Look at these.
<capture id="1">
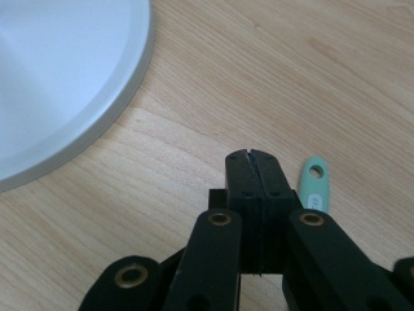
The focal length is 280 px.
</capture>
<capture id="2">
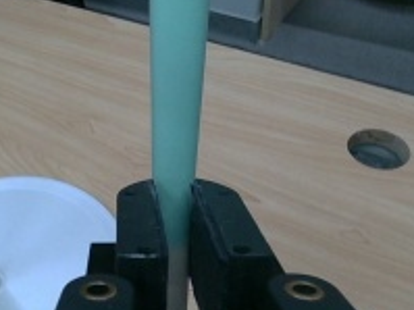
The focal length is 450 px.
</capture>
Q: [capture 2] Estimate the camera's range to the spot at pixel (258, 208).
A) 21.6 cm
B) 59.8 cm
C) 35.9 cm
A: C
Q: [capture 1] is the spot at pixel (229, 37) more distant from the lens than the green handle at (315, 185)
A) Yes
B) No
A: A
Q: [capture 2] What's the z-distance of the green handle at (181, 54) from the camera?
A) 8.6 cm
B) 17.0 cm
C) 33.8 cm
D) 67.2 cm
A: A
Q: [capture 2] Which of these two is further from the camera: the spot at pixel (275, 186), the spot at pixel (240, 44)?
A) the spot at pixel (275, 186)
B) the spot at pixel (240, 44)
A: B
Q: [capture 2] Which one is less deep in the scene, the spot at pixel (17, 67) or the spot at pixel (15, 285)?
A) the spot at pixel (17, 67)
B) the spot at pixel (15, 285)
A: B
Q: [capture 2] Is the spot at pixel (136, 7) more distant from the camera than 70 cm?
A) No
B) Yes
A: B
